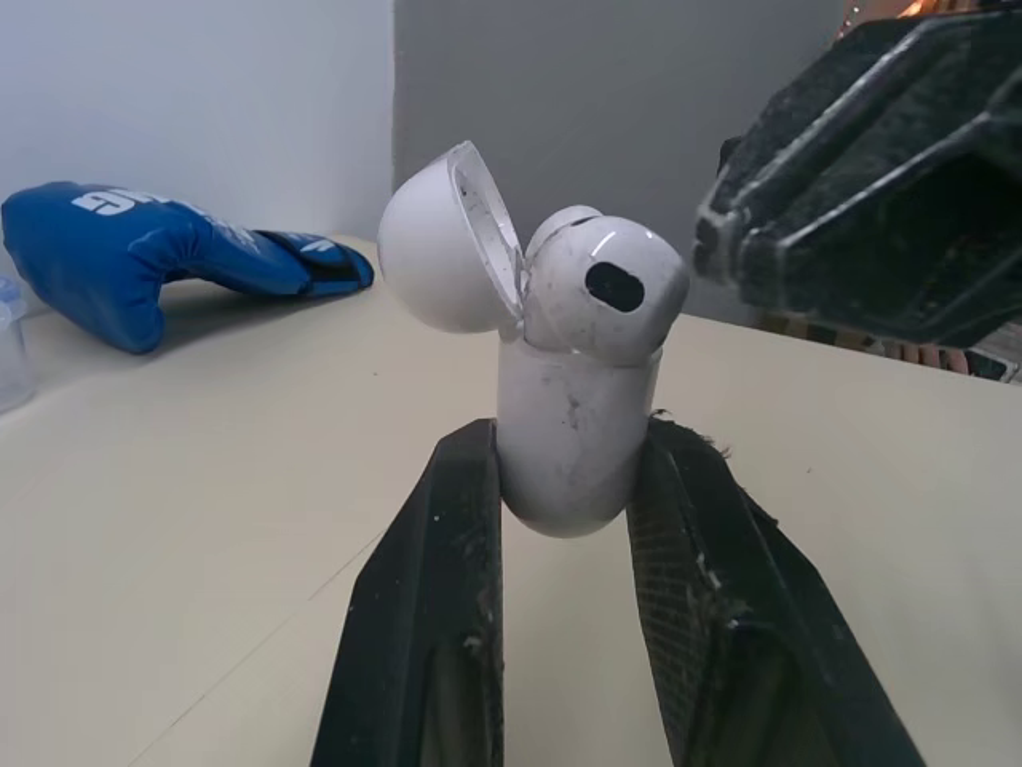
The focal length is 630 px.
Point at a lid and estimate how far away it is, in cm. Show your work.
Location: (449, 240)
Edge pixels: (414, 175), (485, 331)
Apparent span = √((485 − 414)² + (331 − 175)²) = 171 px
Real span ≈ 2.0 cm
Distance = focal length × real span ÷ apparent span = 630 × 2.0 ÷ 171 = 7.4 cm
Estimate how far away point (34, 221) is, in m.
0.44
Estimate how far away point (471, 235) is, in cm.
6.9
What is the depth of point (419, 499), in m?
0.07
